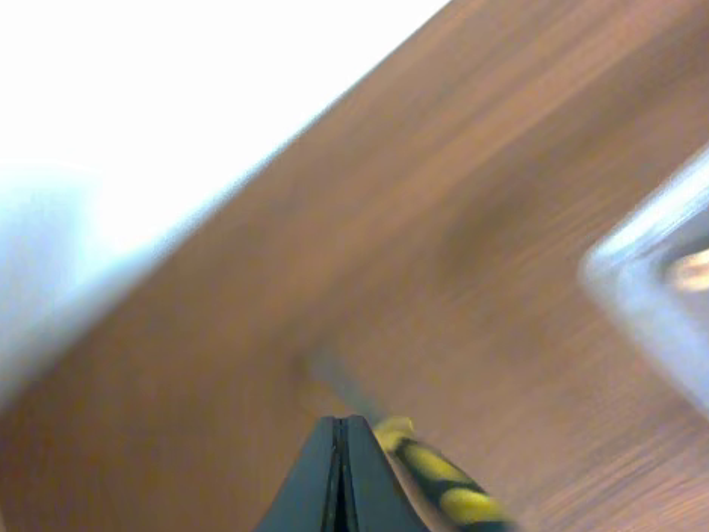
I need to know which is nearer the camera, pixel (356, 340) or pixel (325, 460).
pixel (325, 460)

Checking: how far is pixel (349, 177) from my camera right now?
around 475 mm

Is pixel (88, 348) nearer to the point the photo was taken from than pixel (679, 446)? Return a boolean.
false

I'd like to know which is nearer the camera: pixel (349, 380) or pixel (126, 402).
pixel (349, 380)

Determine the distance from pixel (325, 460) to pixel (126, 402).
around 540 mm

